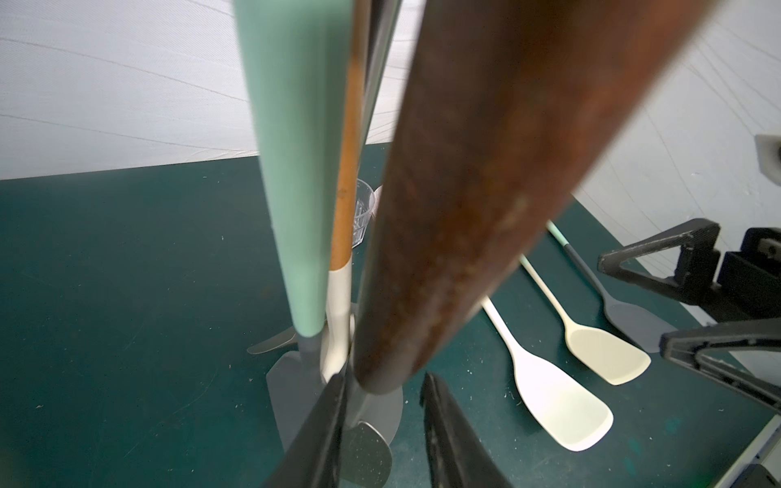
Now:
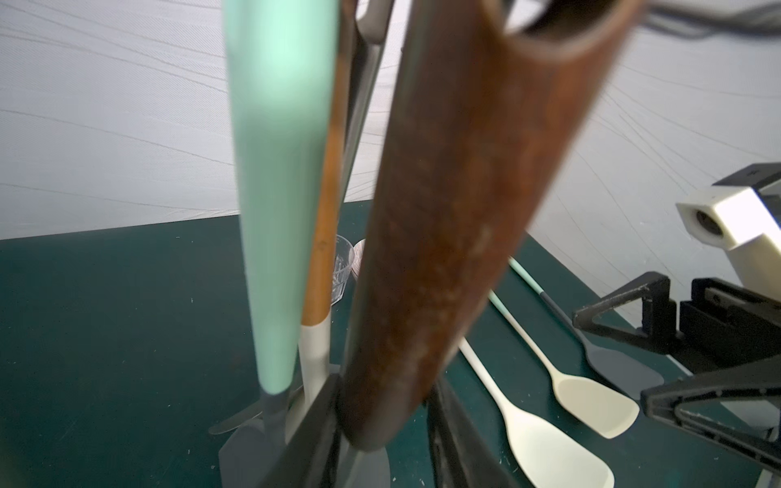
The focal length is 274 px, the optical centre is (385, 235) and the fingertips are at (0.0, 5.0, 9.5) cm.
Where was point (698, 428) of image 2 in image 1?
[717, 373]
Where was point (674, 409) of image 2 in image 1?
[696, 353]
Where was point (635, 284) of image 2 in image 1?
[677, 230]
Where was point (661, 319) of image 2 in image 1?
[698, 269]
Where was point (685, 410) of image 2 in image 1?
[707, 356]
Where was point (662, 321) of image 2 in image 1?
[698, 271]
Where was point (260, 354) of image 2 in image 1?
[292, 299]
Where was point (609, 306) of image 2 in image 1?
[642, 251]
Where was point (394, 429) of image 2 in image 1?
[400, 380]
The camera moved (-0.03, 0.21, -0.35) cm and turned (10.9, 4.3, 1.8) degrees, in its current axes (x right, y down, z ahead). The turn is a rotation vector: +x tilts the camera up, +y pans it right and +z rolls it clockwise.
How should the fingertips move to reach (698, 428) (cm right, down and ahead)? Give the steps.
Same point in image 1: (717, 373)
Lens distortion: small, but non-square pixels can throw off triangulation
Depth by eye ≈ 16.7 cm
Right of the camera ≈ 19.1 cm
Down from the camera ≈ 11.1 cm
Offset = (right, down, depth) − fingertips = (19.1, 11.1, 16.7) − (0.0, 5.0, 9.5) = (19.1, 6.1, 7.2) cm
Between the fingers? no
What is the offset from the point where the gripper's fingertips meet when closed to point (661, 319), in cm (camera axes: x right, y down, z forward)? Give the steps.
Same point in image 1: (698, 269)
Lens distortion: small
With the camera's turn undone = (698, 269) rotated by (-10.9, -4.3, -1.8) degrees = (666, 310)
Parallax in y = 310 − 319 = -9 px, too small to triangulate
Depth by eye ≈ 22.7 cm
Right of the camera ≈ 23.0 cm
Down from the camera ≈ 6.5 cm
Offset = (right, down, depth) − fingertips = (23.0, 6.5, 22.7) − (0.0, 5.0, 9.5) = (23.0, 1.5, 13.2) cm
Between the fingers? no
